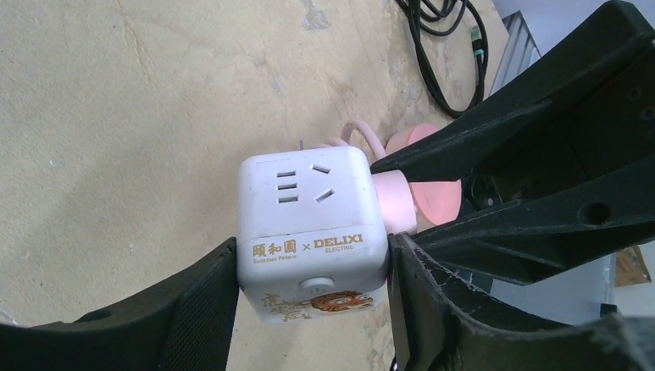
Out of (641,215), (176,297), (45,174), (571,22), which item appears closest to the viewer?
(176,297)

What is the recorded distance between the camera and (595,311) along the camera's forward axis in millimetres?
675

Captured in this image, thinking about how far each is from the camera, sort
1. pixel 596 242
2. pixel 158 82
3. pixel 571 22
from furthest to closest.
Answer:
pixel 571 22, pixel 158 82, pixel 596 242

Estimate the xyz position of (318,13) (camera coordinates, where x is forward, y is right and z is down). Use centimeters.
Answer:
(31.7, -0.8, -15.1)

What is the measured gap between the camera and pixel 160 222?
217 millimetres

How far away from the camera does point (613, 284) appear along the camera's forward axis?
2.466 feet

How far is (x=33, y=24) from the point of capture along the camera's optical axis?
19.0 cm

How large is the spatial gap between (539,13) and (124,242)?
0.697m

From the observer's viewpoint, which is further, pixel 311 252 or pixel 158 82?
pixel 158 82

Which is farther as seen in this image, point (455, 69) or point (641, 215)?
point (455, 69)

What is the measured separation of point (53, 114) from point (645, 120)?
0.882ft

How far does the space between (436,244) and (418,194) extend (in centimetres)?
18.3

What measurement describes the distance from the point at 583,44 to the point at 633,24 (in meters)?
0.016

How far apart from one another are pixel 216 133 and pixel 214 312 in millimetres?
160

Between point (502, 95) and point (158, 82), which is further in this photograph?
point (158, 82)

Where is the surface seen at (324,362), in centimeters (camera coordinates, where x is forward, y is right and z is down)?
(27.9, -0.2, 13.5)

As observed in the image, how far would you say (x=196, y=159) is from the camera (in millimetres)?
235

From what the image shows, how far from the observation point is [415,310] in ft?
0.357

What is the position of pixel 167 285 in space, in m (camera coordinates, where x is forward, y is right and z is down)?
(0.095, -0.041, 0.026)

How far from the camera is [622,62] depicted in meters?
0.135

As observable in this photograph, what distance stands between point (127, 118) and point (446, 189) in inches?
10.90

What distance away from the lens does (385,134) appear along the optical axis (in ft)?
1.166

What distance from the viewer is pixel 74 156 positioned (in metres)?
0.194
